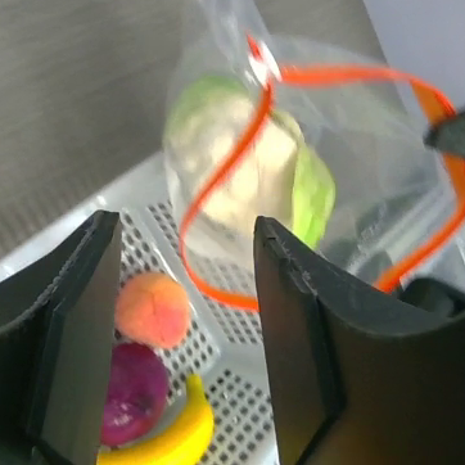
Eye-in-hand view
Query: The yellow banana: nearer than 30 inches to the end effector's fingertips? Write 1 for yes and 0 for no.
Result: 1
